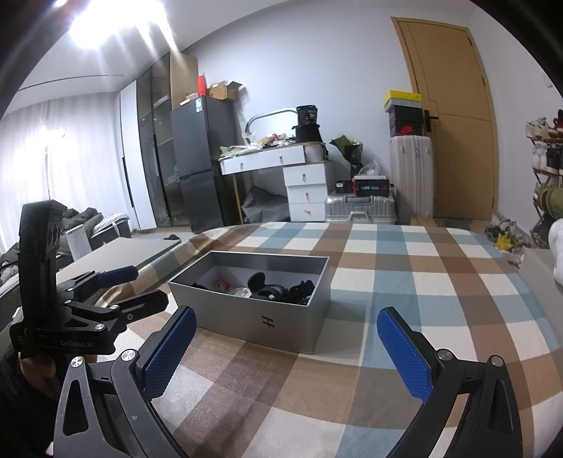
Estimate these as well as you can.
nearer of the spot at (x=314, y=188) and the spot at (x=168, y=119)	The spot at (x=314, y=188)
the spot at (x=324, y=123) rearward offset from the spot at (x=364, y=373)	1.61m
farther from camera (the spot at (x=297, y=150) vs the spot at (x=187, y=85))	The spot at (x=187, y=85)
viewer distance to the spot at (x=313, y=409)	0.14m
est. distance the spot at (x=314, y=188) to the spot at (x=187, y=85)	2.00m
